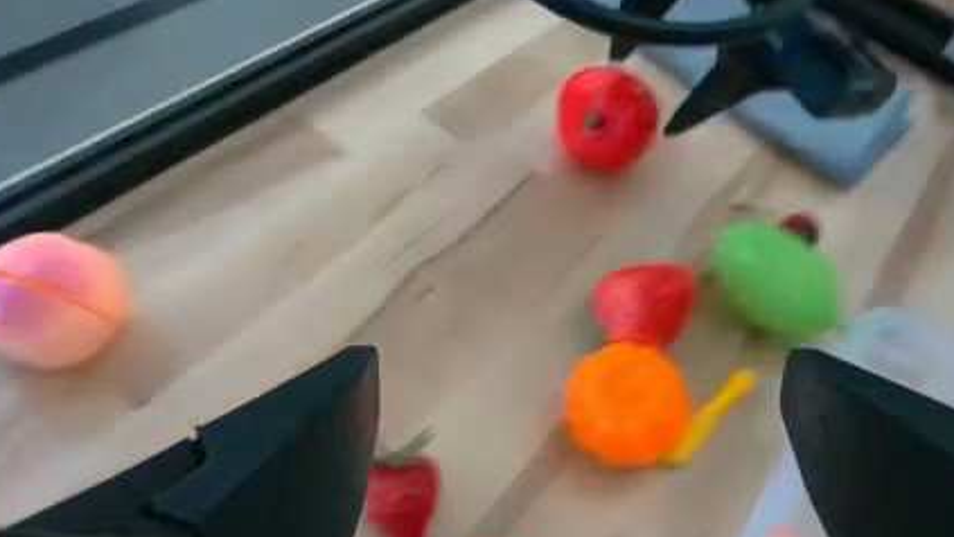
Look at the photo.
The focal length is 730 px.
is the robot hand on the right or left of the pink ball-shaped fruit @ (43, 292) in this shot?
right

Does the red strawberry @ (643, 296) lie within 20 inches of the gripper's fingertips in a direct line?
yep

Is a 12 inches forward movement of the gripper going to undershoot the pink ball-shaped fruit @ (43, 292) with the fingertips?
nope

